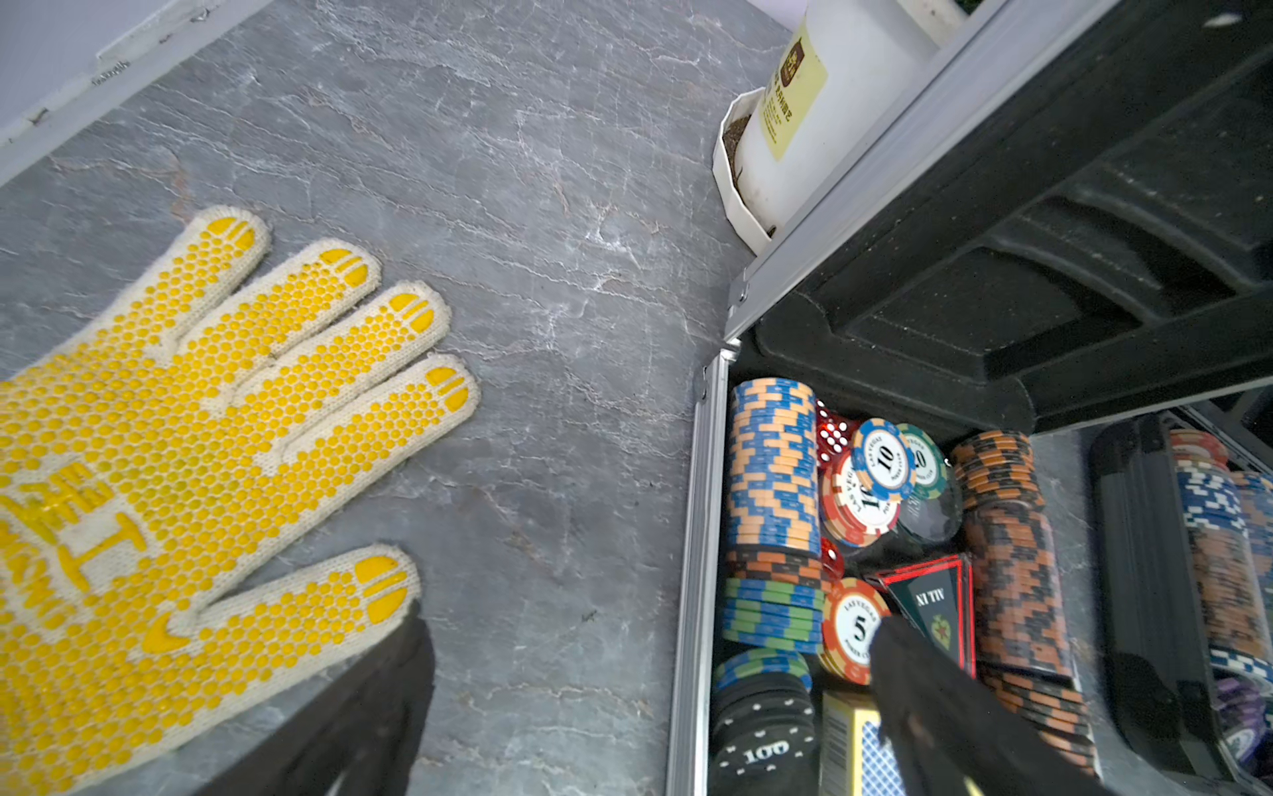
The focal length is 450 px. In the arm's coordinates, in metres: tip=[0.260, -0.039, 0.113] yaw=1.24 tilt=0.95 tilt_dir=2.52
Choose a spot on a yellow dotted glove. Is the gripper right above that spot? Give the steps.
Yellow dotted glove: at (172, 448)
Spot straight below the gripper: (549, 627)
Error right in the picture ≈ -0.137 m
Error up in the picture ≈ 0.055 m
Picture right, in the arm's axes = (cos(yaw), sin(yaw)) = (cos(1.24), sin(1.24)) = (0.325, 0.946)
Picture up, in the arm's axes = (-sin(yaw), cos(yaw)) = (-0.946, 0.325)
Move = error right · picture right + error up · picture up = -0.137 · (0.325, 0.946) + 0.055 · (-0.946, 0.325) = (-0.097, -0.112) m
Target = tip + move = (0.260, -0.039) + (-0.097, -0.112) = (0.163, -0.151) m
Length of the move = √((-0.097)² + (-0.112)²) = 0.148 m
Lined up (within 0.02 m)? 0.148 ≥ 0.02, so no
